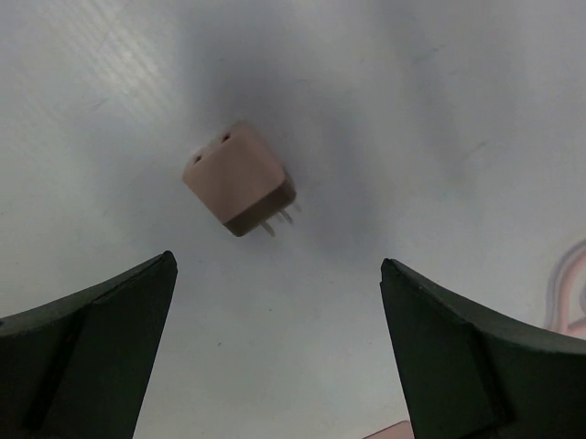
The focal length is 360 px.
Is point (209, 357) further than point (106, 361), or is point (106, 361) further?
point (209, 357)

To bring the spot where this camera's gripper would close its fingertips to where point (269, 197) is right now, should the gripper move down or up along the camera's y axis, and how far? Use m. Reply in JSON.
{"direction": "up", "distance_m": 0.030}

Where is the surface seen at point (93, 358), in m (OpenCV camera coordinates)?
(-0.049, 0.034, 0.087)

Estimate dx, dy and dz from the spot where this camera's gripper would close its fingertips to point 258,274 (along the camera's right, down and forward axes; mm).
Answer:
(-16, 18, 89)

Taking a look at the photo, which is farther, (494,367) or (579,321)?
(579,321)

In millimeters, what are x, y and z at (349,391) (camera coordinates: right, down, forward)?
(53, 155, 325)

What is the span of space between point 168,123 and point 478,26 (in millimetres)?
160

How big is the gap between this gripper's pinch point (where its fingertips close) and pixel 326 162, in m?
0.077

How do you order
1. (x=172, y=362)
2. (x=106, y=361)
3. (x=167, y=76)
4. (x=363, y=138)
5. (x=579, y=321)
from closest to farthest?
1. (x=106, y=361)
2. (x=167, y=76)
3. (x=363, y=138)
4. (x=172, y=362)
5. (x=579, y=321)

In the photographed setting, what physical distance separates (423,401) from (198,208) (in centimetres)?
15.2

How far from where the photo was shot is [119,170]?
0.190m

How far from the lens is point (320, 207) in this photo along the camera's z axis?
8.52 inches

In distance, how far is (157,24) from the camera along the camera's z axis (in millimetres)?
157

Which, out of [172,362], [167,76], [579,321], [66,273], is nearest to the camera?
[167,76]

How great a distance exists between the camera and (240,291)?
0.803ft

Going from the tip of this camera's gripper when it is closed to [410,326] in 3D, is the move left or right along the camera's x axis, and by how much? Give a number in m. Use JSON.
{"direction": "right", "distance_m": 0.043}

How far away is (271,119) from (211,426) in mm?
289

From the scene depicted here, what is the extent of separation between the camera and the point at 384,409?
13.71 inches

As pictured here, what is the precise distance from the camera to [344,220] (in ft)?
0.734

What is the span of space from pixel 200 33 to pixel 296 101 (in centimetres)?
5.4

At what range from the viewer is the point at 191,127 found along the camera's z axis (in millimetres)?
182

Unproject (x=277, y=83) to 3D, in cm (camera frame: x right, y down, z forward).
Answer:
(-0.7, -6.8, 17.6)

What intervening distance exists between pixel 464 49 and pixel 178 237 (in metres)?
0.186

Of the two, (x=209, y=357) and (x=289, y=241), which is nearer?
(x=289, y=241)

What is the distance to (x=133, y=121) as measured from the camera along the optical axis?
0.582ft

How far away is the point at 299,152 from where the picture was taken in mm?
196

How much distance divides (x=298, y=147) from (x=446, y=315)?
12.9 centimetres
